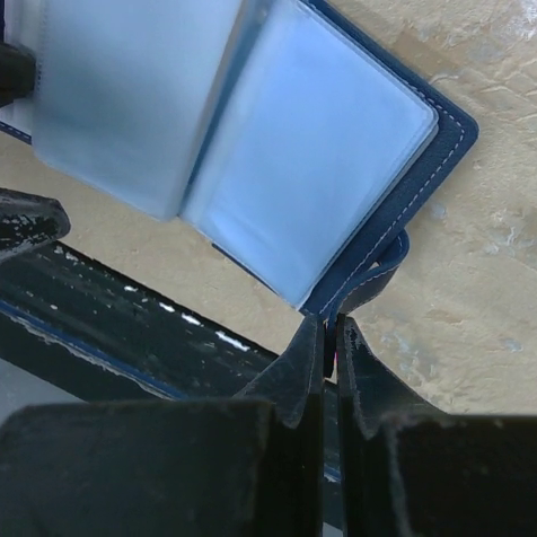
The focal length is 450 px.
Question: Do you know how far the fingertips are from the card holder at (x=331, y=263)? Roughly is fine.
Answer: 1 inch

